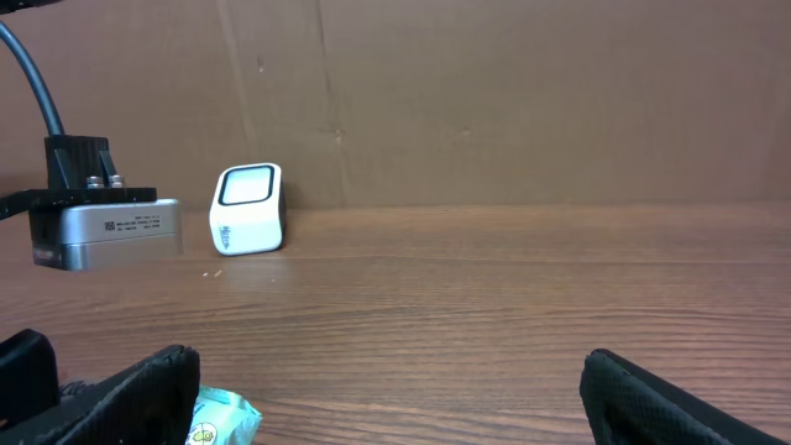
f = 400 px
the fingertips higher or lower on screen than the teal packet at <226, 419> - Higher.
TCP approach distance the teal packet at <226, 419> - 5.3 centimeters.
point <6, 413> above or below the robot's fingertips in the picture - Below.
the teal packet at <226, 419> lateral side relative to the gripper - Left.
